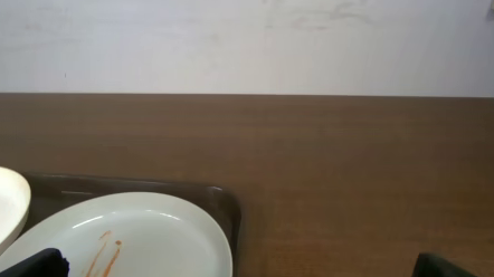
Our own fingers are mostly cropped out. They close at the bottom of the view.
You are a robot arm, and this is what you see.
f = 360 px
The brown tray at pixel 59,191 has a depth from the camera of 40 centimeters.
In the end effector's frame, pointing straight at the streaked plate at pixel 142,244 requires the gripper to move down.
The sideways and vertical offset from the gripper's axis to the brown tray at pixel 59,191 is 20 centimeters to the left and 15 centimeters down.
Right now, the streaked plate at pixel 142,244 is 25 centimeters from the gripper tips.
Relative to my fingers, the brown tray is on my left.
